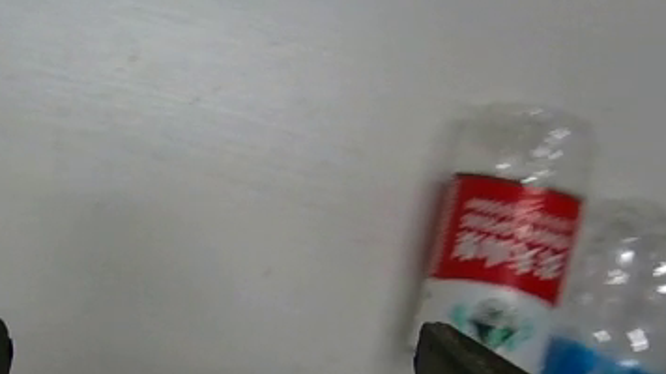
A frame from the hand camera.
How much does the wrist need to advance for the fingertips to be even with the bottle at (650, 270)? 0.140 meters
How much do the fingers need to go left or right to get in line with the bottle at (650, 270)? 0.208 meters to the right
